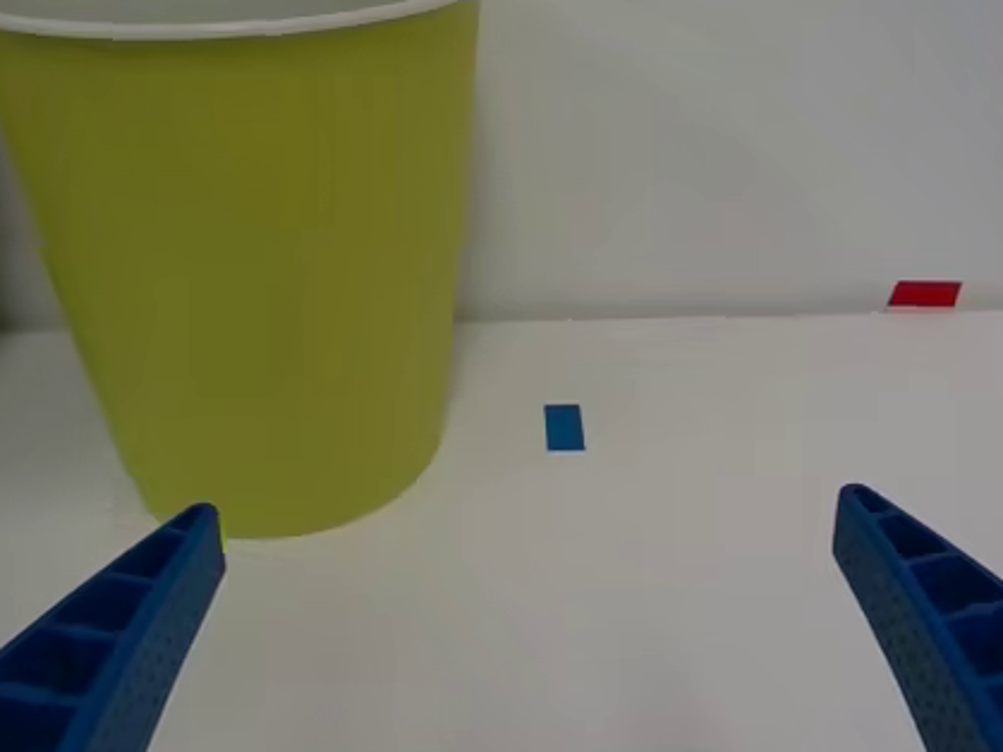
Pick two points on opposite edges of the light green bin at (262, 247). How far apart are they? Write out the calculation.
Physical span ~ 17.1 cm
Opposite edges: (37, 232), (465, 232)
Span in pixels = 465 - 37 = 428 px
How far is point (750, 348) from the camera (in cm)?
55.2
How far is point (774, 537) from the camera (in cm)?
41.8
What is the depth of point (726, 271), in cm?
57.9
